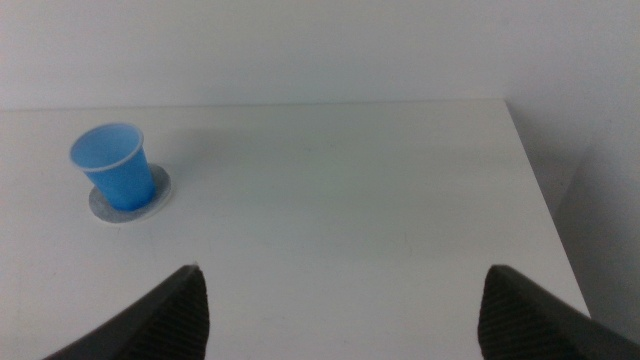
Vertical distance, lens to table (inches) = 14.4
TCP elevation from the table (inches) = 10.2
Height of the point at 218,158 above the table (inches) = 0.0
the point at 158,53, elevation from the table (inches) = 3.5
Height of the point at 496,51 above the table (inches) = 2.9
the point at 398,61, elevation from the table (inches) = 2.5
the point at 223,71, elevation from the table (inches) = 2.4
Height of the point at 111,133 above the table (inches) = 3.1
